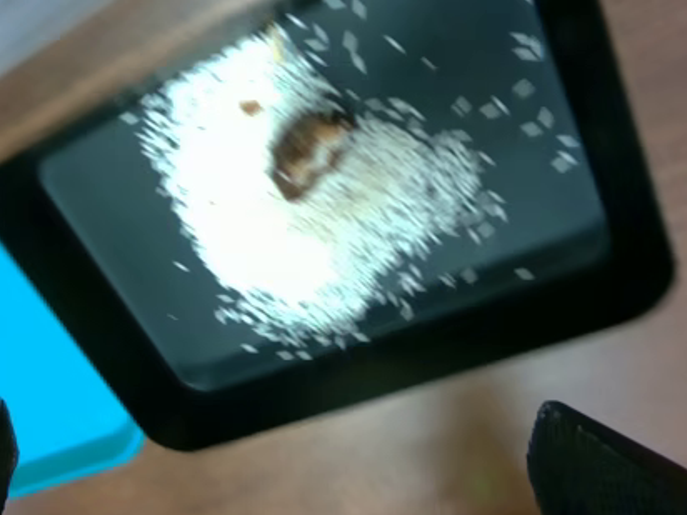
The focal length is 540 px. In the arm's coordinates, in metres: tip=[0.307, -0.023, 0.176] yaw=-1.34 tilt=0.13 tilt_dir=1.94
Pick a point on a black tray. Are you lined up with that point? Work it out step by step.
Black tray: at (85, 225)
Going straight down, the gripper lands at: (316, 155)
Gap right in the picture ≈ -0.125 m
Gap up in the picture ≈ -0.052 m
Picture right, in the arm's axes = (cos(yaw), sin(yaw)) = (cos(-1.34), sin(-1.34)) = (0.229, -0.973)
Picture up, in the arm's axes = (-sin(yaw), cos(yaw)) = (0.973, 0.229)
Move = gap right * picture right + gap up * picture up = -0.125 * (0.229, -0.973) + (-0.052) * (0.973, 0.229) = (-0.079, 0.110) m
New position = tip + move = (0.307, -0.023) + (-0.079, 0.110) = (0.228, 0.087) m
Length of the move = sqrt((-0.079)^2 + 0.110^2) = 0.135 m
Lined up (within 0.02 m)? 0.135 >= 0.02, so no
